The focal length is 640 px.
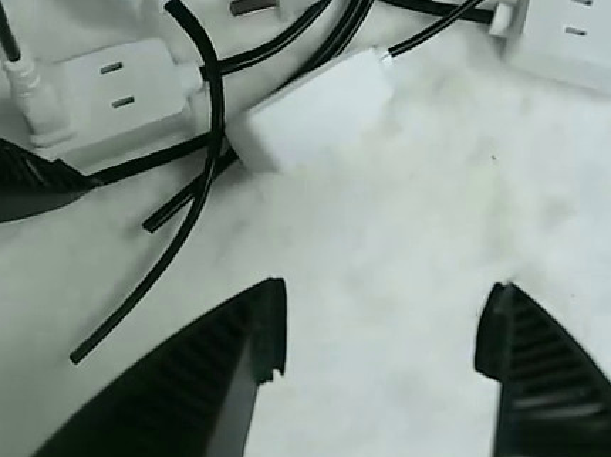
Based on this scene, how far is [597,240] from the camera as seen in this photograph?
0.21m

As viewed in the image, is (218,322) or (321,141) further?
(321,141)

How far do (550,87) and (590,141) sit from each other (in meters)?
0.02

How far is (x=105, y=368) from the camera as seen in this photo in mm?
201

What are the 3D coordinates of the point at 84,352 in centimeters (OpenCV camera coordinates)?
(-6.6, 3.7, 19.8)

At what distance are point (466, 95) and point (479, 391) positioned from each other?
9.9 cm

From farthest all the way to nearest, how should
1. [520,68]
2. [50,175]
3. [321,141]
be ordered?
[520,68], [321,141], [50,175]

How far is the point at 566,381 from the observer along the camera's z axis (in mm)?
100

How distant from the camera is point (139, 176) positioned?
211 millimetres

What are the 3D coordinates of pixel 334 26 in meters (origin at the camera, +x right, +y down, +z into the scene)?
(0.010, -0.071, 0.222)

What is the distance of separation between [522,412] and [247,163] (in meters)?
0.12

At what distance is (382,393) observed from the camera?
0.20 m

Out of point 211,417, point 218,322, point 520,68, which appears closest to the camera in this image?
point 211,417

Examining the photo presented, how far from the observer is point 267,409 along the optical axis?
0.20 m

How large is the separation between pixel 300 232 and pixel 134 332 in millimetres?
60

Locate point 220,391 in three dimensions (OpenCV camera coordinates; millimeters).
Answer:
(-13, 25, 100)

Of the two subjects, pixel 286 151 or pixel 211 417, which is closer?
pixel 211 417

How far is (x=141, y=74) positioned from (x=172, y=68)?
1.0 centimetres

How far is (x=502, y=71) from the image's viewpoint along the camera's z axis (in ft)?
0.72

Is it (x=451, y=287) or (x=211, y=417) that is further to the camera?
(x=451, y=287)

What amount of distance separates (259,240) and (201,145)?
0.121 ft

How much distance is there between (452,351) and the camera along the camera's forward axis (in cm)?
20.3

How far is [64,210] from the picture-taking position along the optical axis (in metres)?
0.21
